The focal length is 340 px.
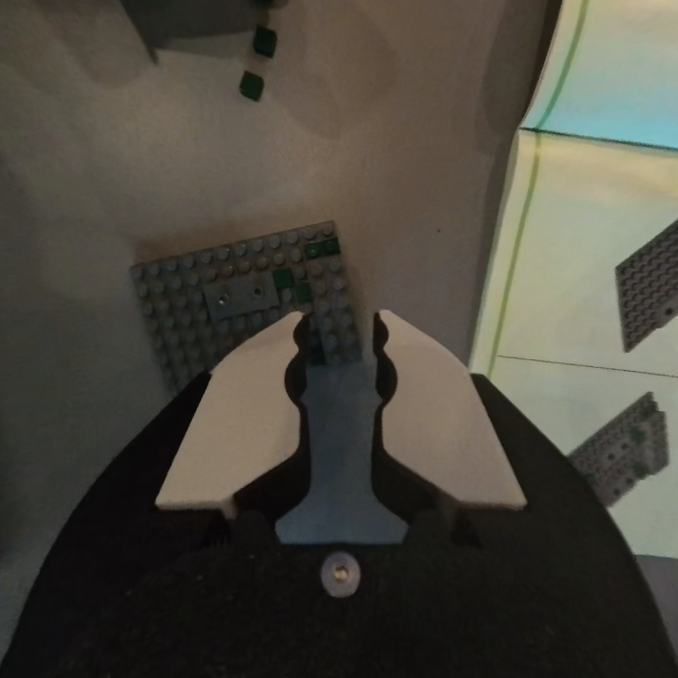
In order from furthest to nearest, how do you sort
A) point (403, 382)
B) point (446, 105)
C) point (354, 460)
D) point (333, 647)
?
point (354, 460) > point (446, 105) > point (403, 382) > point (333, 647)

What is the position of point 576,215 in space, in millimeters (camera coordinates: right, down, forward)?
(106, -55, 149)

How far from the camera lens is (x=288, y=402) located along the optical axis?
3.34 inches

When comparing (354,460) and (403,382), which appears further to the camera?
(354,460)

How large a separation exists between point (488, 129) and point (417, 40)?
4.8cm

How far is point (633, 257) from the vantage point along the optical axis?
15.2cm

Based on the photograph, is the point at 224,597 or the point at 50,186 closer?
the point at 224,597

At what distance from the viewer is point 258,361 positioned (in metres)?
0.099

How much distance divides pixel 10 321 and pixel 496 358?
23.3 cm

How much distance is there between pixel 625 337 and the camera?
0.160m

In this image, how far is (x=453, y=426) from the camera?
3.07 inches

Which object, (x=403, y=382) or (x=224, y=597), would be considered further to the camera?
(x=403, y=382)

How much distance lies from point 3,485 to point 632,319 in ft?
1.059

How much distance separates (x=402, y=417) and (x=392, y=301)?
89mm

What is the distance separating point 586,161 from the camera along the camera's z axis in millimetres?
145

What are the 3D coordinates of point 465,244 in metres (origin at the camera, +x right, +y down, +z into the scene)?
(0.059, -0.044, 0.157)

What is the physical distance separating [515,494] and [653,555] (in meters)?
0.200

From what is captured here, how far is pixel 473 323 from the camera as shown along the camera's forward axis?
6.40 inches

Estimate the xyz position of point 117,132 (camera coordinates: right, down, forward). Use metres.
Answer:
(-0.097, -0.091, 0.148)

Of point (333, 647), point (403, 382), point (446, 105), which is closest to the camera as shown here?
point (333, 647)

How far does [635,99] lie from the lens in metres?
0.133

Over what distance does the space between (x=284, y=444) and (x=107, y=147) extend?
15.9 centimetres

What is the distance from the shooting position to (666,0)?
0.123 meters
